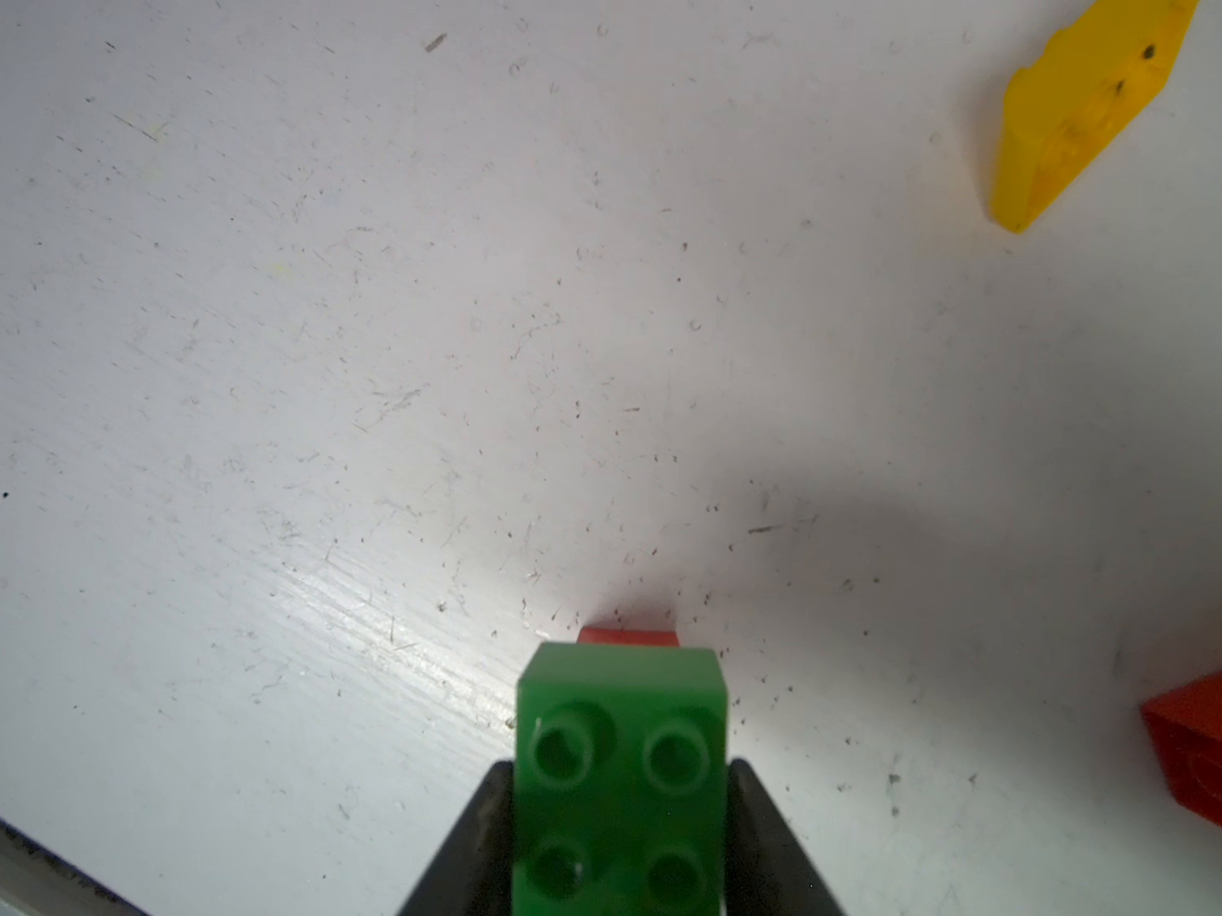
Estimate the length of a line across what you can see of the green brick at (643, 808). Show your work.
True size ~ 3.0 cm
Opposite edges: (514, 806), (724, 810)
Size in pixels = sqrt((724 - 514)**2 + (810 - 806)**2) = 210 px
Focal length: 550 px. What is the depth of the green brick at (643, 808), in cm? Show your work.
Depth = focal length * true size / size in pixels = 550 * 3.0 / 210 = 7.9 cm
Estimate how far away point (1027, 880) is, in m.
0.177
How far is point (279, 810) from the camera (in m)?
0.181
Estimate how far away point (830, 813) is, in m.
0.178
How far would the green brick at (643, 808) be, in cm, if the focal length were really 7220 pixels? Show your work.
Depth = focal length * true size / size in pixels = 7220 * 3.0 / 210 = 103.1 cm
